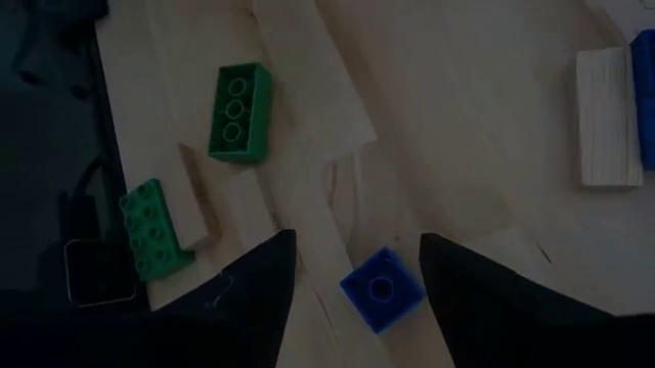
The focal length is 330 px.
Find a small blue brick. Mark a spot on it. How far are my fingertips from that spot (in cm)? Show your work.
Where the fingertips would meet: pixel (362, 242), depth ≈ 10.9 cm
Small blue brick: pixel (385, 292), depth ≈ 17.3 cm
Forward = object depth - fingertip depth = 17.3 - 10.9 = 6.4 cm
Right of the fingertips ≈ 1.8 cm
Down from the fingertips ≈ 3.7 cm
Distance = sqrt(forward^2 + right^2 + down^2) = sqrt(6.4^2 + 1.8^2 + 3.7^2) = 7.6 cm
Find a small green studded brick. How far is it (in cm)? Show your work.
Location: (160, 257)
Edge pixels: (131, 191), (170, 274)
Span in pixels = sqrt((170 - 131)^2 + (274 - 191)^2) = 92 px
Real span ≈ 6.6 cm
Depth = focal length * real span / span in pixels = 330 * 6.6 / 92 = 23.7 cm
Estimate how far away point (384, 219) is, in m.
0.20
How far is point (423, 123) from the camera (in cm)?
20.5
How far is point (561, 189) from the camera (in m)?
0.18
